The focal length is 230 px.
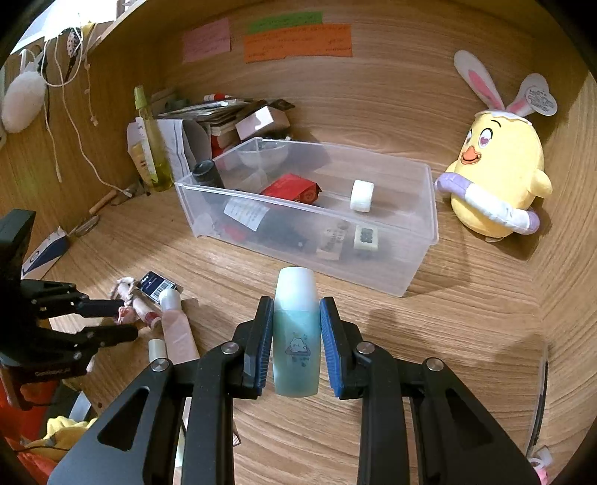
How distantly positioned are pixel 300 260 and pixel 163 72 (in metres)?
0.603

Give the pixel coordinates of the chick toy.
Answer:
(500, 179)

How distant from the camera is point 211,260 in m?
0.246

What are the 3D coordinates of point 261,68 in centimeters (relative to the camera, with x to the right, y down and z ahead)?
(-6.1, -34.2, 33.7)

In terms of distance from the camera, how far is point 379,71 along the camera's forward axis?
27.1cm

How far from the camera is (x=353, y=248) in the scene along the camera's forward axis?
0.182 meters

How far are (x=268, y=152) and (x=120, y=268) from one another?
0.900 ft

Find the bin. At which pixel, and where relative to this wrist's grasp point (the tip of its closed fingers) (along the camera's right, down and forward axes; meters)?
(414, 269), offset (0.095, -0.020, 0.036)

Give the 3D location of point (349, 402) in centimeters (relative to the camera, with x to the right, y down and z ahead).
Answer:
(3.8, 10.8, 13.1)

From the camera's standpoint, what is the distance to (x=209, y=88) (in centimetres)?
39.8

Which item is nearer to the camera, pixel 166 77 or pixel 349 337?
pixel 349 337

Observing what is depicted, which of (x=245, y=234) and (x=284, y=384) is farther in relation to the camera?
(x=245, y=234)

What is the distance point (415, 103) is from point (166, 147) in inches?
17.45

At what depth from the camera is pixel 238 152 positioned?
0.303 meters

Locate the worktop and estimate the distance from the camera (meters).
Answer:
[448, 336], 0.158 meters

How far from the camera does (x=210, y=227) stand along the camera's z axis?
257 mm

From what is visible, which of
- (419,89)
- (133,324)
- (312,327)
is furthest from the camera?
(419,89)

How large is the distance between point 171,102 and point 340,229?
1.733 feet

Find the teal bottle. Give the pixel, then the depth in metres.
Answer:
[297, 336], 0.106 metres

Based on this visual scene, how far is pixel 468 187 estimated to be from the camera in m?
0.196

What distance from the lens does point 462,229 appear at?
26.2 cm
